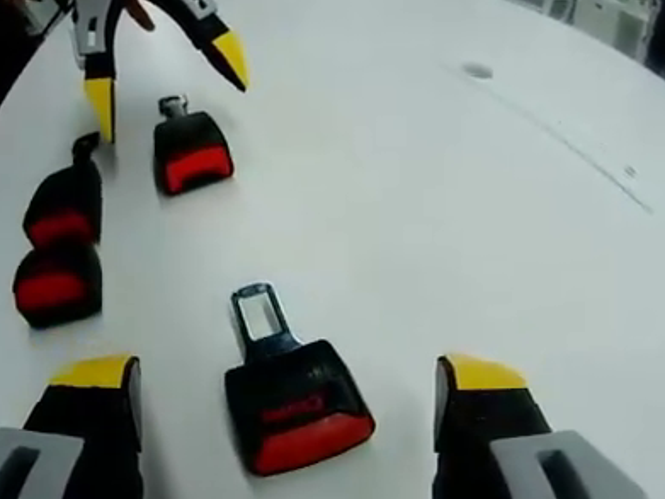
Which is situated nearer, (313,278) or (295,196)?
(313,278)

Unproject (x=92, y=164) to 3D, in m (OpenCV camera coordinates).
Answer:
(-0.179, -0.061, 0.221)

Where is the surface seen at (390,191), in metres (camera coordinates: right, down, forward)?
(0.038, -0.037, 0.232)

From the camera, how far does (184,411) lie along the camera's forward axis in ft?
0.460

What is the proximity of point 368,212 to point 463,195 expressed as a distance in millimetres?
69

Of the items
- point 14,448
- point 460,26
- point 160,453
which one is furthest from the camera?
point 460,26

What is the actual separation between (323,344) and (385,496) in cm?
7.2

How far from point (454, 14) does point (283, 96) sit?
1.540ft

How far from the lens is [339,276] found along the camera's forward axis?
0.625 ft

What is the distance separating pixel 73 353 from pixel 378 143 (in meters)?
0.249

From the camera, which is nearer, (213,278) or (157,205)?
(213,278)

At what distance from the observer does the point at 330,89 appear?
323mm

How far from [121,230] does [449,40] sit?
1.602 ft

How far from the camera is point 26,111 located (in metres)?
0.336

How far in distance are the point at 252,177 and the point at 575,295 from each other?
0.226m

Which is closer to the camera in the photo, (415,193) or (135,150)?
(415,193)

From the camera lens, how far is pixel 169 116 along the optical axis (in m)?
0.287

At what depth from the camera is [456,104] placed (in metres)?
0.311

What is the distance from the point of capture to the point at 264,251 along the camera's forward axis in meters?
0.199

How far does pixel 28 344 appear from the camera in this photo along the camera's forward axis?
14.7cm

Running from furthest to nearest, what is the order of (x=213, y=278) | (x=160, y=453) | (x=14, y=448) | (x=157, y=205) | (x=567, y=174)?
(x=567, y=174), (x=157, y=205), (x=213, y=278), (x=160, y=453), (x=14, y=448)

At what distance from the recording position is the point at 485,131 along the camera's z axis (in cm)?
28.2

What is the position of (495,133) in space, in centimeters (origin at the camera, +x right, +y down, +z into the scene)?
(14.6, -9.5, 28.1)
